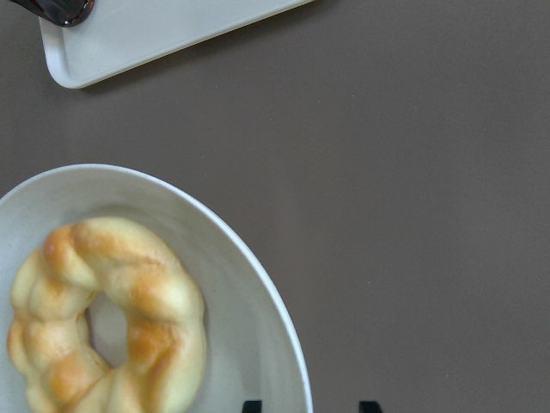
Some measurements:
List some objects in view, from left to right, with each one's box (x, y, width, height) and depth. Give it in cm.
white bowl: [0, 164, 313, 249]; 16.6 cm
braided bread ring: [8, 217, 197, 196]; 16.0 cm
white tray: [40, 0, 272, 89]; 36.9 cm

